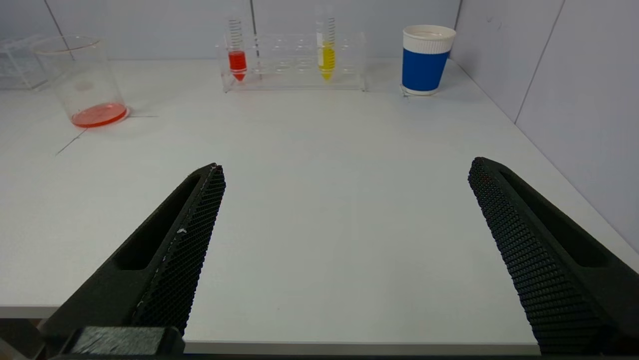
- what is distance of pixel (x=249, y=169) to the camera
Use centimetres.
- That's 36.9 cm.
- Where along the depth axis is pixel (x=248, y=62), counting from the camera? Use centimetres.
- 58.8 cm, roughly.
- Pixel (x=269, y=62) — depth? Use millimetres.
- Approximately 618 mm.
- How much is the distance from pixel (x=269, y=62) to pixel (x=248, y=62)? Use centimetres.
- Roughly 4.6 cm in a straight line.
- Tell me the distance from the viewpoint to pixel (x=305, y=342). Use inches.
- About 8.4 in from the camera.
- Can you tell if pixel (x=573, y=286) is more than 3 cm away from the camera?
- Yes.
